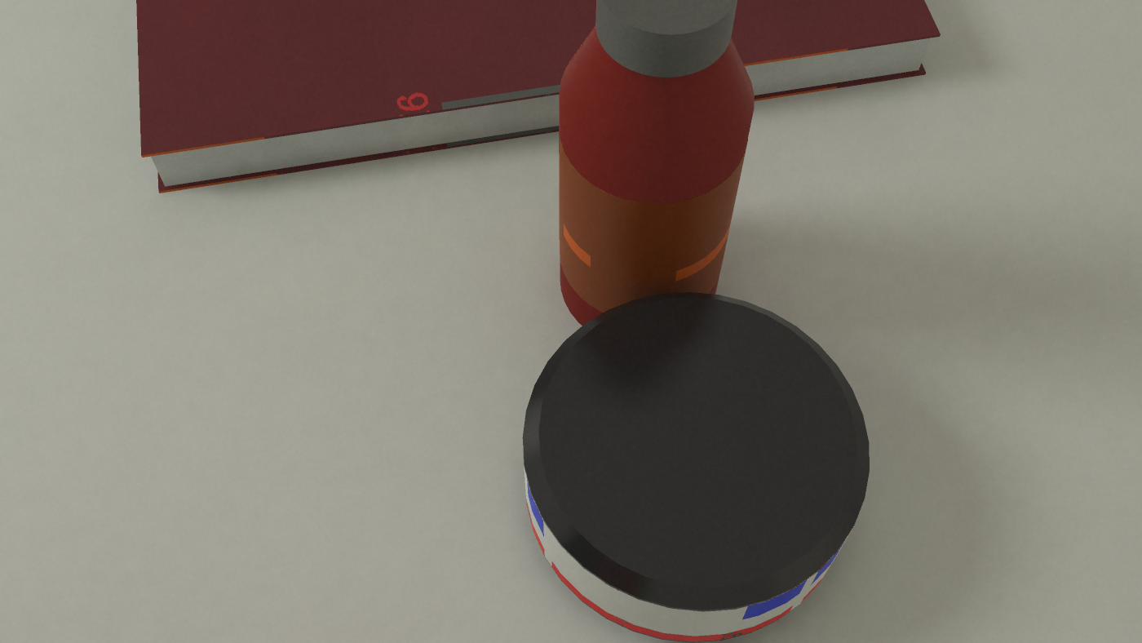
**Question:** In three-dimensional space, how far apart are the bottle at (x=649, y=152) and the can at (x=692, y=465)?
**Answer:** I'd say 3.0 inches.

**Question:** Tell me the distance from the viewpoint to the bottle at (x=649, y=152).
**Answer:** It's 10.8 inches away.

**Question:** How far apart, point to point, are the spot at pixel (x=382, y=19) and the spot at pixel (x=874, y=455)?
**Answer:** Approximately 7.9 inches.

